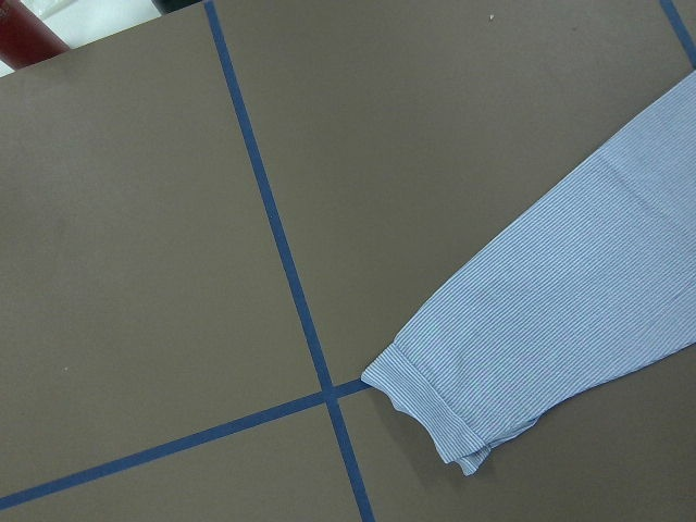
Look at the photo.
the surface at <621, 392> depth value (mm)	405
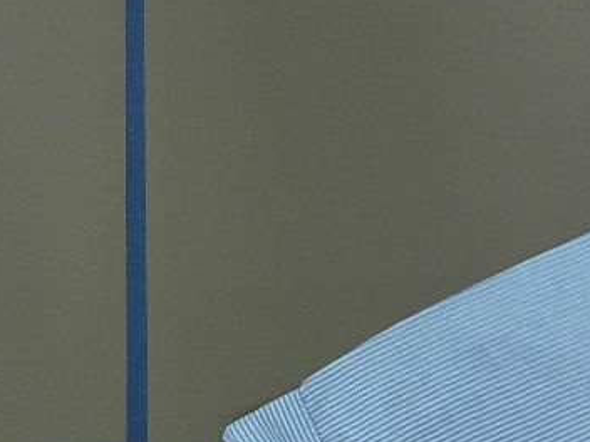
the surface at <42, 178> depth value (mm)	393
